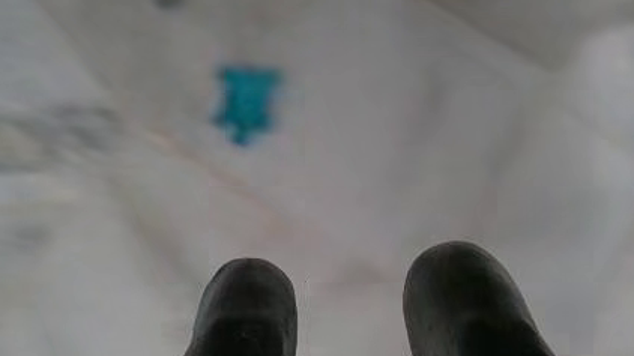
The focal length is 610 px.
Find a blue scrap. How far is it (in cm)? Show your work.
Position in the image: (247, 101)
Edges: (241, 146), (251, 66)
Apparent span = sqrt((251 - 241)^2 + (146 - 66)^2) = 81 px
Actual span: about 9.4 cm
Distance = focal length * actual span / apparent span = 610 * 9.4 / 81 = 70.8 cm
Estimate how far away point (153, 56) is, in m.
0.73
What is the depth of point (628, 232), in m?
0.63
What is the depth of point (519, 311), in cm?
8.3
